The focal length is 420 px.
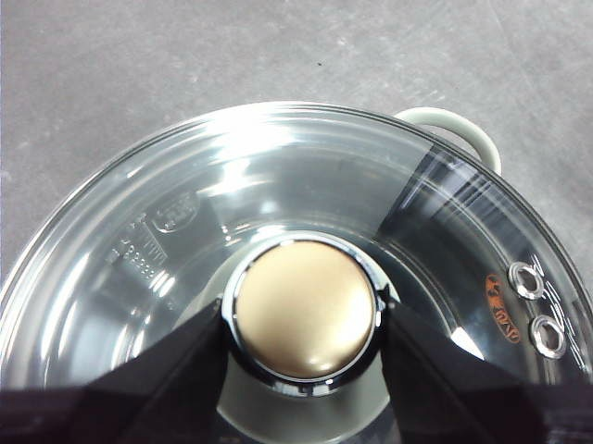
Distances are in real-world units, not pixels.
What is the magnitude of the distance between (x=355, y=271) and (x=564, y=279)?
4.98 inches

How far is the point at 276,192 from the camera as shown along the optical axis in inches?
9.03

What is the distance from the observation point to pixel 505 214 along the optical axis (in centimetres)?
20.2

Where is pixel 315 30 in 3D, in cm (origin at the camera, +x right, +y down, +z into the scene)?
(1.3, -20.4, 44.8)

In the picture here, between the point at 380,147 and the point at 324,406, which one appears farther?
the point at 380,147

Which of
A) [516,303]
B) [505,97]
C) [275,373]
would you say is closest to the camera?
[275,373]

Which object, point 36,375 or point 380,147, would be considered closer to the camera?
point 36,375

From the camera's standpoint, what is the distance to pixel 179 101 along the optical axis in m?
0.40

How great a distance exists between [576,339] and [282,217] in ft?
0.48

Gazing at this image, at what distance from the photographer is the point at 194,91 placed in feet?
1.33

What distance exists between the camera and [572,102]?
417 millimetres

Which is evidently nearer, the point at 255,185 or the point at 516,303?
the point at 516,303

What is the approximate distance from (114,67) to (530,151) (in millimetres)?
405

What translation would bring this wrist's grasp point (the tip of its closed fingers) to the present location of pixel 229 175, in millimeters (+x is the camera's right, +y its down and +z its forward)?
(-39, -52, 89)

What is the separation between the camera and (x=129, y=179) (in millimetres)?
204

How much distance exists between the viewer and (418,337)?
0.10 meters

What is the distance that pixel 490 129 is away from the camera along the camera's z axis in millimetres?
399

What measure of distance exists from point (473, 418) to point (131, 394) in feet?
0.19

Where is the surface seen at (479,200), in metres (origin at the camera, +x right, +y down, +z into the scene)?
(0.086, -0.011, 0.207)

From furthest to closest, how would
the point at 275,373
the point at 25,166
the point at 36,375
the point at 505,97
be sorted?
the point at 505,97 > the point at 25,166 > the point at 36,375 > the point at 275,373

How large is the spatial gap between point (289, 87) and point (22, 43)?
0.909ft

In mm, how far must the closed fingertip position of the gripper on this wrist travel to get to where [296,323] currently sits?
28

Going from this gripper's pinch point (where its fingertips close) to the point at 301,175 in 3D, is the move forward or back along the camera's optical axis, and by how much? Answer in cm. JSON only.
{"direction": "forward", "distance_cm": 9.4}

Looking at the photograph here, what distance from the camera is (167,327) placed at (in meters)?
0.22

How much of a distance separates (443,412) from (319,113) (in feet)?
0.56

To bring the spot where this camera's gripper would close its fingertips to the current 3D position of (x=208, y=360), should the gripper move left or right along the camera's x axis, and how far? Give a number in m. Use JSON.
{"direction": "left", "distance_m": 0.023}

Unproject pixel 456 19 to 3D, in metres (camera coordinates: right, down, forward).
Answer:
(0.168, -0.223, 0.464)
